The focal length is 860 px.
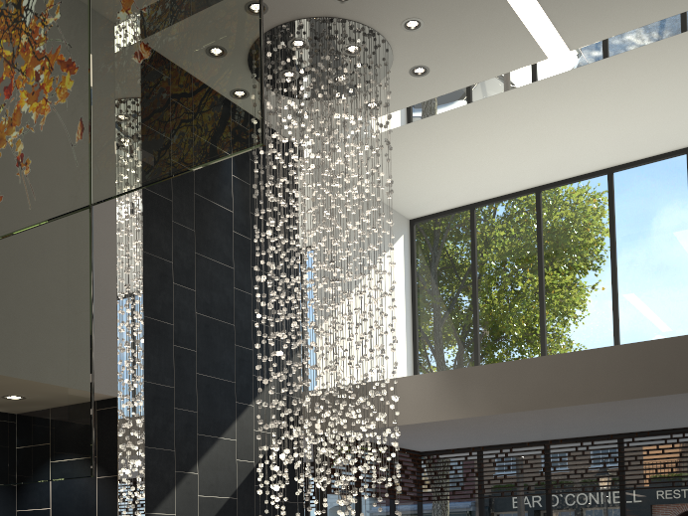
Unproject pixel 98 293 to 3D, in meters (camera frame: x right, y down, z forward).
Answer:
(-1.96, 0.28, 7.02)

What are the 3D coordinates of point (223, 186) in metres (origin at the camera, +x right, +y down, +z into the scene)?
(-1.16, -0.65, 8.74)

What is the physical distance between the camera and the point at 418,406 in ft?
28.6

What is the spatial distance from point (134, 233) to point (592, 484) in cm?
589

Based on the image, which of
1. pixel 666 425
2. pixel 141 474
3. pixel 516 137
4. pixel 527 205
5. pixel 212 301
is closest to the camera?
pixel 141 474

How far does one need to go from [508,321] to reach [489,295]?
17.3 inches

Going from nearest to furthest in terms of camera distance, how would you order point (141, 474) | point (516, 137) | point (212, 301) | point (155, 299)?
point (141, 474) < point (155, 299) < point (212, 301) < point (516, 137)

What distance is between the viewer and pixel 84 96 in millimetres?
1961

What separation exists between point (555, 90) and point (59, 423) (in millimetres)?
8098

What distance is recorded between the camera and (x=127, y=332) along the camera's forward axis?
718cm

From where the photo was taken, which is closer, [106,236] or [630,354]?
[106,236]

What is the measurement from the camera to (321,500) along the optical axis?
29.5ft

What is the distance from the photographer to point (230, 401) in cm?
810

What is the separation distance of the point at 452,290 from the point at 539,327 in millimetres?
1316

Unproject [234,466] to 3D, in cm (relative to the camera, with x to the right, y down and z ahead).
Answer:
(-104, 192, 793)

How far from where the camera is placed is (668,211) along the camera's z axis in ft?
33.9

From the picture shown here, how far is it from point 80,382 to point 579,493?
9069mm

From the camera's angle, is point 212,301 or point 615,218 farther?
point 615,218

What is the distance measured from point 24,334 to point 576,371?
22.1 feet

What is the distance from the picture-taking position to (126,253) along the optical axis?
7.40 m

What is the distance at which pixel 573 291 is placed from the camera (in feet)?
34.9

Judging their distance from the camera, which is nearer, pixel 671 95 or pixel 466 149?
pixel 671 95

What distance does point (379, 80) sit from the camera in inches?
350
